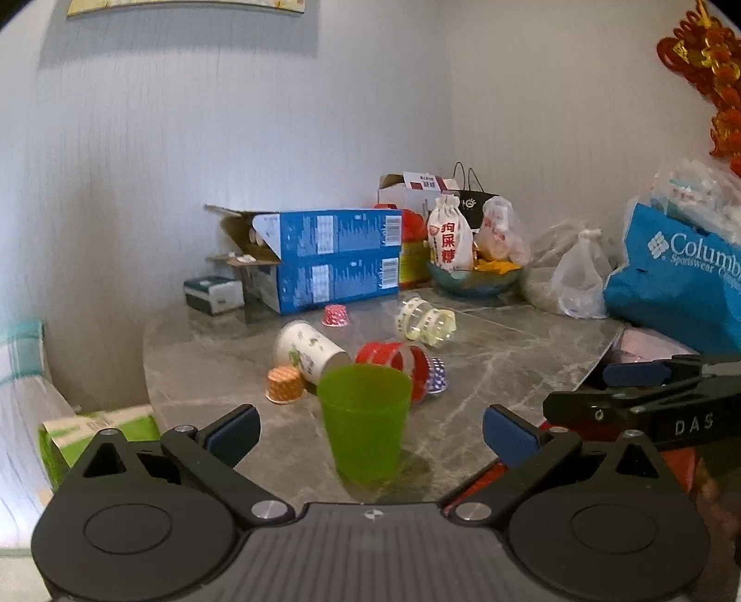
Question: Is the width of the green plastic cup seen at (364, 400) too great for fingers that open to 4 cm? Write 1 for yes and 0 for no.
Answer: 1

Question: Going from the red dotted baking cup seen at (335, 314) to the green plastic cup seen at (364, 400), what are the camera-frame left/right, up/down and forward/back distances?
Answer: right by 5.6 cm, down by 8.6 cm, back by 33.6 cm

